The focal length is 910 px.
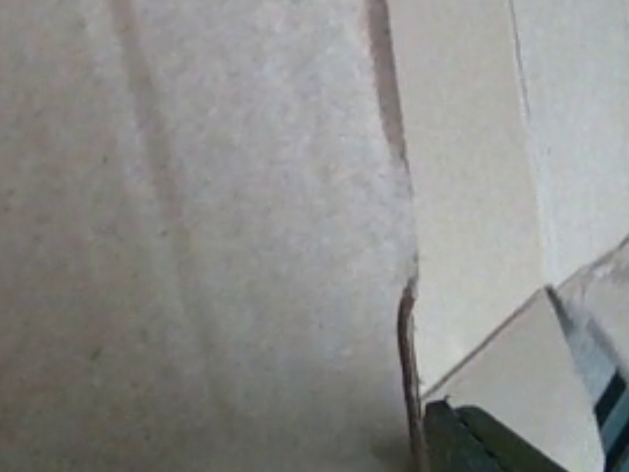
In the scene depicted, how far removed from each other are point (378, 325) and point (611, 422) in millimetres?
246

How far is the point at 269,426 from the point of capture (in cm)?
7.4

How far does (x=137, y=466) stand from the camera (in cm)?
6.8

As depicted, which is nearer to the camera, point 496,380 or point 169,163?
point 169,163

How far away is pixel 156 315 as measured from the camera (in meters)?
0.065

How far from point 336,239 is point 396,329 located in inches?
0.45

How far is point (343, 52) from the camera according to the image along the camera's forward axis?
0.064 meters

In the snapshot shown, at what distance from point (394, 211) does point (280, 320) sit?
12 mm

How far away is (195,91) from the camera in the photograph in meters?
0.060

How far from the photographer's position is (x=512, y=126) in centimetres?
24.2

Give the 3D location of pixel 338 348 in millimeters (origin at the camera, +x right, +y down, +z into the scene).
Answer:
(2, 9, 75)

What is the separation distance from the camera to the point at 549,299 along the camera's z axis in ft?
0.877

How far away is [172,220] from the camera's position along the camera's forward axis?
0.063m

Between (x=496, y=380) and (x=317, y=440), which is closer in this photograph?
(x=317, y=440)

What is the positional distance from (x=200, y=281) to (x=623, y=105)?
0.227 metres

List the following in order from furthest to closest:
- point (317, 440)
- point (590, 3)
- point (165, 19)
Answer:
point (590, 3) → point (317, 440) → point (165, 19)

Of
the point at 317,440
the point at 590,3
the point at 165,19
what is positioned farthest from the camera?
the point at 590,3

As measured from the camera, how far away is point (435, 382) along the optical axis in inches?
9.78

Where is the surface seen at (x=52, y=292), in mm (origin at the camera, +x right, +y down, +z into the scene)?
(-18, 4, 60)

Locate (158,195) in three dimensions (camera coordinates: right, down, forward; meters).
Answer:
(-0.011, -0.003, 0.061)

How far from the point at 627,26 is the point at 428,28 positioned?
75mm

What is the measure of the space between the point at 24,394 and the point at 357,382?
0.094ft

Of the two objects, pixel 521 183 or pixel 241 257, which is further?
pixel 521 183
